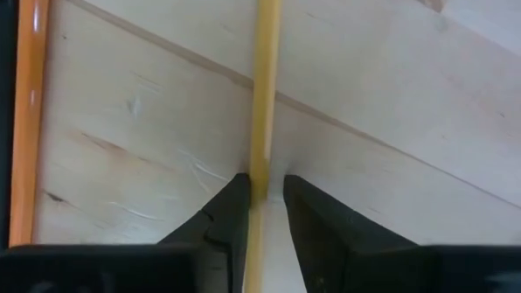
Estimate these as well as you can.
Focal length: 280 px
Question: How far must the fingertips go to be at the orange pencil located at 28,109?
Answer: roughly 3.4 in

